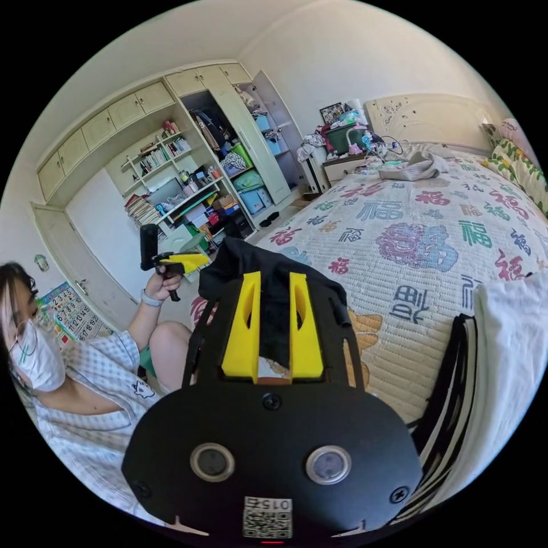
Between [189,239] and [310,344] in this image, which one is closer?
[310,344]

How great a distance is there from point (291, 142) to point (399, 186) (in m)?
2.437

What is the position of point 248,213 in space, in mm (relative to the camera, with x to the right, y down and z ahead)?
(-374, -922, 2153)

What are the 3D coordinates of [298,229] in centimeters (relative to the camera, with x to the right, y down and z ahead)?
(9.0, -18.5, 59.3)

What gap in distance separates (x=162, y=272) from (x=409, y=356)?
19.46 inches

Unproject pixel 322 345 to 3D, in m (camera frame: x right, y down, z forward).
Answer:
(0.022, 0.030, 0.068)

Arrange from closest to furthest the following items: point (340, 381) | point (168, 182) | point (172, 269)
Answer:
point (340, 381)
point (172, 269)
point (168, 182)

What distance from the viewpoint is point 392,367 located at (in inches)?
6.54

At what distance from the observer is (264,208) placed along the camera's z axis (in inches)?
95.54

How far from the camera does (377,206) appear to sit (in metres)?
0.454

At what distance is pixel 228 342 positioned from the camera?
0.069 meters

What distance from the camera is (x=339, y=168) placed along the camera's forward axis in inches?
56.58

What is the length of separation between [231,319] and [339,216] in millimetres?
553

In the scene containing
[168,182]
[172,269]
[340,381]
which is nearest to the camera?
[340,381]

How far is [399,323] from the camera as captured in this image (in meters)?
0.202

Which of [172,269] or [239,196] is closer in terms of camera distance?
[172,269]

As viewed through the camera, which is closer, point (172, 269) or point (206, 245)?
point (172, 269)

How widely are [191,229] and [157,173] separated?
1081 mm

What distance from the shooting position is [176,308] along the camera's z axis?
6.027 ft

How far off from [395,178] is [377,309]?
71.9 centimetres

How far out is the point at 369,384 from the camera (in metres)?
0.168

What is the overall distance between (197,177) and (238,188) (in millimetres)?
617

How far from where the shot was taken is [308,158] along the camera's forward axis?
5.458ft
